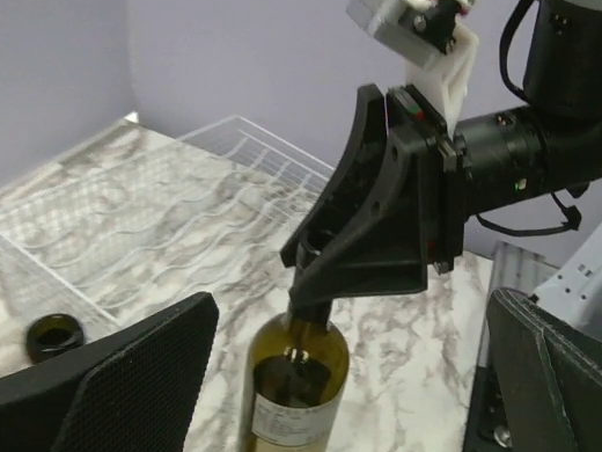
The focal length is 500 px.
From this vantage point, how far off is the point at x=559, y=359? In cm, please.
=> About 8.9 cm.
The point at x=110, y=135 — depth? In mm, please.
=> About 967 mm.
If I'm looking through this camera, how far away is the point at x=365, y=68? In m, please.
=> About 0.809 m.
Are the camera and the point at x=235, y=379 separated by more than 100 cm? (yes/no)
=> No.
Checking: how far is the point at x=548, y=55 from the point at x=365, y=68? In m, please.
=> About 0.597 m.
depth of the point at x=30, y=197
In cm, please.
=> About 80.7 cm.
